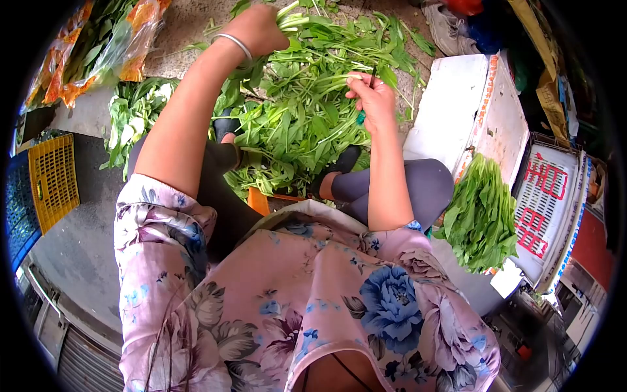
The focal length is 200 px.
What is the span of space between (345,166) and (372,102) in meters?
0.377

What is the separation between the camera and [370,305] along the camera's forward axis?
0.593 ft

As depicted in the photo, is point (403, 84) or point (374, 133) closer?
point (374, 133)

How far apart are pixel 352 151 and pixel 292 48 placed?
1.257 ft

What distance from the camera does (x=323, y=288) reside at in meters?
0.169

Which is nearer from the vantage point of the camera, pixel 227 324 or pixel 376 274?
pixel 227 324

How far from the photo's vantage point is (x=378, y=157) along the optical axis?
319 mm

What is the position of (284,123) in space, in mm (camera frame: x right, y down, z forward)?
(-79, -216, 496)

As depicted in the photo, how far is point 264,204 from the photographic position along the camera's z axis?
620mm

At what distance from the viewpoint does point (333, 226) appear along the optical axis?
16.55 inches

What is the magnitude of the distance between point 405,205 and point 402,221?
28 millimetres

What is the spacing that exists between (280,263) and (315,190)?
48.7cm

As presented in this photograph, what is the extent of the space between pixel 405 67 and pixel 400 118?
0.622 feet

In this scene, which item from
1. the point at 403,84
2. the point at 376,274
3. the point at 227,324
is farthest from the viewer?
the point at 403,84

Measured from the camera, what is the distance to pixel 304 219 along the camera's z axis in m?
0.425

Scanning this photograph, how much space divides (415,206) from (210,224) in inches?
14.79

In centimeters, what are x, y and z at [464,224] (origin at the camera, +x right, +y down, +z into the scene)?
(32.0, 4.3, 34.0)

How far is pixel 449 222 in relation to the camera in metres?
0.351

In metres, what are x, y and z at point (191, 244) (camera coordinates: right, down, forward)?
(-0.138, 0.044, 0.191)

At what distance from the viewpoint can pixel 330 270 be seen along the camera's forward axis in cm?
21.0

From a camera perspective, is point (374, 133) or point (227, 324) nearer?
point (227, 324)

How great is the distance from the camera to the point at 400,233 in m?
0.295

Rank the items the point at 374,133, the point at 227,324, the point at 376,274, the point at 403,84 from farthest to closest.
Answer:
the point at 403,84, the point at 374,133, the point at 376,274, the point at 227,324
